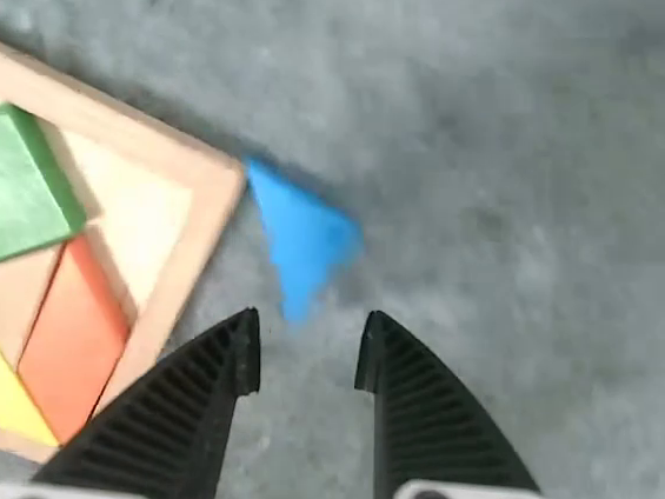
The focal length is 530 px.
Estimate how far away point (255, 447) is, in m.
0.184
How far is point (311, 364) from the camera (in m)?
0.171
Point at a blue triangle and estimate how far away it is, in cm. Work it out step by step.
Location: (313, 238)
Edges: (270, 242), (352, 220)
Apparent size = sqrt((352 - 270)**2 + (242 - 220)**2) = 85 px
Physical size ~ 2.3 cm
Depth = focal length * physical size / apparent size = 530 * 2.3 / 85 = 14.3 cm
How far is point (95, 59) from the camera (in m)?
0.135
